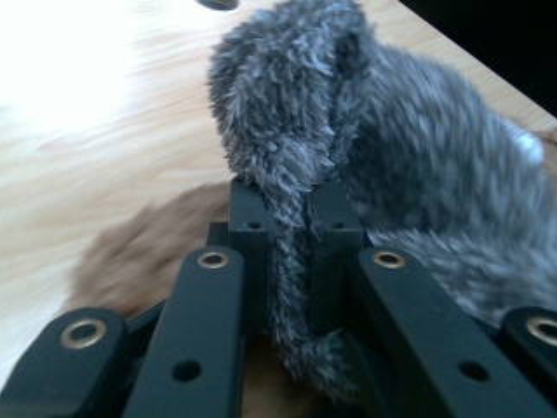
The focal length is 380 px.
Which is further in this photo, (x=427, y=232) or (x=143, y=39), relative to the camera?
(x=143, y=39)

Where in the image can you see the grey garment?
(296, 253)

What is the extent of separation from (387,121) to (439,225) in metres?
0.037

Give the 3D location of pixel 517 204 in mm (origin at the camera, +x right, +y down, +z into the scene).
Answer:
(72, -1, 117)

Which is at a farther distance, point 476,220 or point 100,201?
point 100,201

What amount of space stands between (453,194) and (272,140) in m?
0.061

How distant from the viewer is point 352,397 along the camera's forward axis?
0.084 metres

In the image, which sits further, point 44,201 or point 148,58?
point 148,58

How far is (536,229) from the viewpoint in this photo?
11.6cm

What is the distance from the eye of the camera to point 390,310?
64 mm

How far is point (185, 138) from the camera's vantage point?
27.4cm

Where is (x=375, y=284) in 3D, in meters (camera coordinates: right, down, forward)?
(0.018, 0.014, 0.071)

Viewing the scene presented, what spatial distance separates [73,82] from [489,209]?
28.6 cm

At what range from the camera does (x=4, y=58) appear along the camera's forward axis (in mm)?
271

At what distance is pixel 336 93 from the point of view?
0.363 ft

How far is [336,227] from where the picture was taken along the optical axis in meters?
0.086

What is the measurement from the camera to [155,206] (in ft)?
0.773

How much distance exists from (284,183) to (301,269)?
0.072 ft
